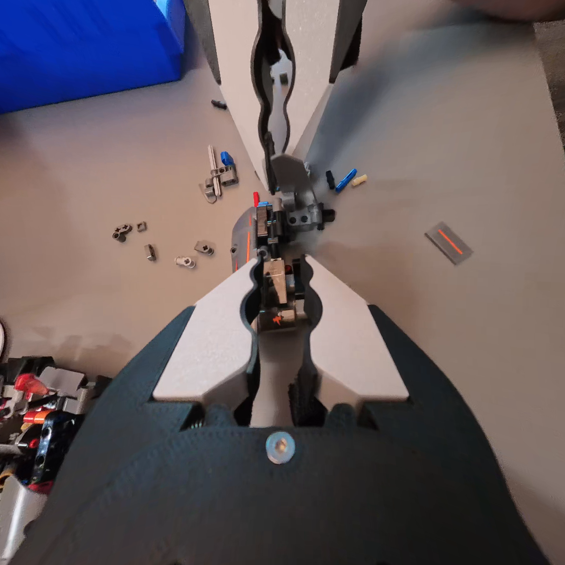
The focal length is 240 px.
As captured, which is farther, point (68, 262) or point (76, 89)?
point (76, 89)

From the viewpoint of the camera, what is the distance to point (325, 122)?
0.22 m

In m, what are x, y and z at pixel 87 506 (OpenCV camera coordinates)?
(-0.034, 0.039, 0.041)

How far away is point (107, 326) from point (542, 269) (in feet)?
1.11

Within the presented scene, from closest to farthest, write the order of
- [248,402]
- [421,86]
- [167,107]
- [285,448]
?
[285,448], [248,402], [421,86], [167,107]

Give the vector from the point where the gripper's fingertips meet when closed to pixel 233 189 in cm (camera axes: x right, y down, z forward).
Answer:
(-4.5, -7.1, 6.7)

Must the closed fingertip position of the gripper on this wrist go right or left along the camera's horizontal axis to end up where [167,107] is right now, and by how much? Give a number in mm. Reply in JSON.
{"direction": "left", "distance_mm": 123}

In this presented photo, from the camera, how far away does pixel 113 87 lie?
10.31 inches

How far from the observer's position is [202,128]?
0.787 feet

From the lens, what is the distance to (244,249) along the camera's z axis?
0.579 ft

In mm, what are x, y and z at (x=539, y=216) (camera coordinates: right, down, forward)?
(193, -50, 178)

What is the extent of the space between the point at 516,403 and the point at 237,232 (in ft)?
0.73

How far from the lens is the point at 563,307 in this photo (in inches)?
6.37

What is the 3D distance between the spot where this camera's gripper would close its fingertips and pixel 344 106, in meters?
0.18

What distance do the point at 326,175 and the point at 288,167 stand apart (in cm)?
7.3

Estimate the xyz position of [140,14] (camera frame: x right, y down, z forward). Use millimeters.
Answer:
(-120, -227, 201)

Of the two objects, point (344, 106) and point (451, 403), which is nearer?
point (451, 403)

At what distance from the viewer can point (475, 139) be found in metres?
0.20

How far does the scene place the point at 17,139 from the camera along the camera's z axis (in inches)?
10.63

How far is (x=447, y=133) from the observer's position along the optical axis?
8.04 inches

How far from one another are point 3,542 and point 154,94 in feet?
1.21

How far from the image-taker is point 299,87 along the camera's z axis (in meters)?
0.13

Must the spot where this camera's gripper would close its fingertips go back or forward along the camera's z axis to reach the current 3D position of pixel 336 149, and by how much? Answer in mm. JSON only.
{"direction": "forward", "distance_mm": 63}

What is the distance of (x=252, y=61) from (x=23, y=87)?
308 millimetres

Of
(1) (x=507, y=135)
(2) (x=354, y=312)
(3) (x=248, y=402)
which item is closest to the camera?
(2) (x=354, y=312)

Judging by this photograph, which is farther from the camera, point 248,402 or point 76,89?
point 76,89

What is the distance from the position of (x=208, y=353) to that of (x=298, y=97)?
138 millimetres
